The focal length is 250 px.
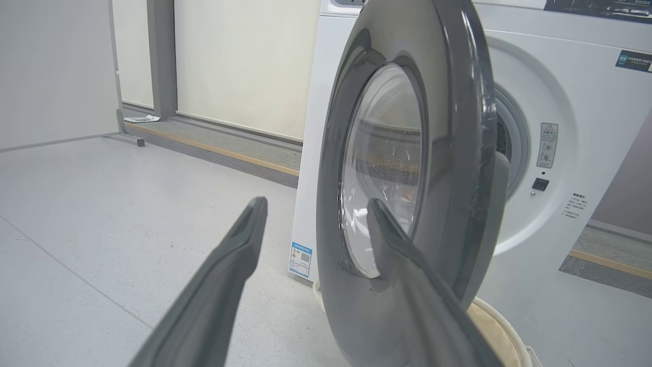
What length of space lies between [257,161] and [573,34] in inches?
52.31

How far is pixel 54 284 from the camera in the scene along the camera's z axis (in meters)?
0.630

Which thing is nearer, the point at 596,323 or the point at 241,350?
the point at 241,350

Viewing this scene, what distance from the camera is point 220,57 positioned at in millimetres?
1667

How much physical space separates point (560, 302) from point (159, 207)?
1.580 metres

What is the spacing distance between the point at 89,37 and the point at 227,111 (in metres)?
0.825

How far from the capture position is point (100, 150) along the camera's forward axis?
1.526 meters

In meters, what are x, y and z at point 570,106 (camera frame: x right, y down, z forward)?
(0.415, -0.118, 0.407)

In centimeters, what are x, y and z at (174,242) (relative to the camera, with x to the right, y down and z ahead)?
(-52.5, 23.3, 87.1)

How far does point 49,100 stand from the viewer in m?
1.268

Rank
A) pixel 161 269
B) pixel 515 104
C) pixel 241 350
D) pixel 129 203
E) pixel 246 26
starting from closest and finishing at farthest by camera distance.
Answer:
pixel 515 104
pixel 241 350
pixel 161 269
pixel 129 203
pixel 246 26

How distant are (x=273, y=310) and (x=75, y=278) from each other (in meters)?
0.557

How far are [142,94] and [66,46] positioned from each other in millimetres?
660

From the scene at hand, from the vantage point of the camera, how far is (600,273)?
3.286 ft

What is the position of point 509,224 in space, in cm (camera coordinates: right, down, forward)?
(38.4, 9.9, 51.4)

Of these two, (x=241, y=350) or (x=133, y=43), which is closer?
(x=241, y=350)

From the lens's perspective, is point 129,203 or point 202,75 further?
point 202,75

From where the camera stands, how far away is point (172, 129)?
1.749 meters

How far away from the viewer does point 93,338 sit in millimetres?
528

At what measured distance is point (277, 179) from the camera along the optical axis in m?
1.429

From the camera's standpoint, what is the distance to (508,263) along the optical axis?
52.0cm

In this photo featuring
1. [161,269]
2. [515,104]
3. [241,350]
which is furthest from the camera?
[161,269]

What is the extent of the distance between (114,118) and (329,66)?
5.622 feet
